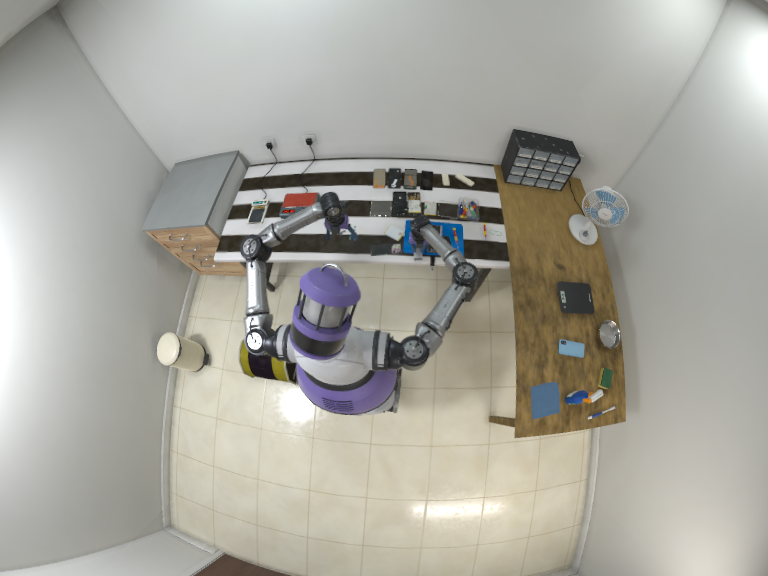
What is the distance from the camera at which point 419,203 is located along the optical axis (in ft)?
4.957

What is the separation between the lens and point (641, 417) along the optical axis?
114.9cm

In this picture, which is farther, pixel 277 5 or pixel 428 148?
pixel 428 148

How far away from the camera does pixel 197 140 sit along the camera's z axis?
1487mm

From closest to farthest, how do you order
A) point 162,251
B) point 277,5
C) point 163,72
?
point 277,5 < point 163,72 < point 162,251

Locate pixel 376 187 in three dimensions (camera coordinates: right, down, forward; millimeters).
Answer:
(-42, -569, 1575)

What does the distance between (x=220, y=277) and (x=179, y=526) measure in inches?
91.43

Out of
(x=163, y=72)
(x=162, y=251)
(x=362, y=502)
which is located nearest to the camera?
(x=163, y=72)

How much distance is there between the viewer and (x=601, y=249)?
1.363 meters

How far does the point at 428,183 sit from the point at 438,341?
103.4cm

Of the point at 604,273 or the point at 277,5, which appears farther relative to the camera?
the point at 604,273

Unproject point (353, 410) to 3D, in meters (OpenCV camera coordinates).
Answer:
(-0.116, 0.466, 1.032)

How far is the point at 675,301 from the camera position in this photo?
1.015 meters

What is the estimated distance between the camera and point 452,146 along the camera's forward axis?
5.075 ft

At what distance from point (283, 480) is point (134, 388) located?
1.280 meters

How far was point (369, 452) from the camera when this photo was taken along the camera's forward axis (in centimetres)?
171.9

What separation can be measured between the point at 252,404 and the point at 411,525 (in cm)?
142.6

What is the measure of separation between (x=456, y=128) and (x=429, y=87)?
1.011 ft

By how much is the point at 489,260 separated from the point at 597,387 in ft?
2.816

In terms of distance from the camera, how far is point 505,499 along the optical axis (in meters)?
1.517

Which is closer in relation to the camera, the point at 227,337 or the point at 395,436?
the point at 395,436

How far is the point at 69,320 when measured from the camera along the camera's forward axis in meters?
0.952

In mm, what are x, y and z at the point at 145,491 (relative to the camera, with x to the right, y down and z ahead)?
(-1860, 1587, 1301)
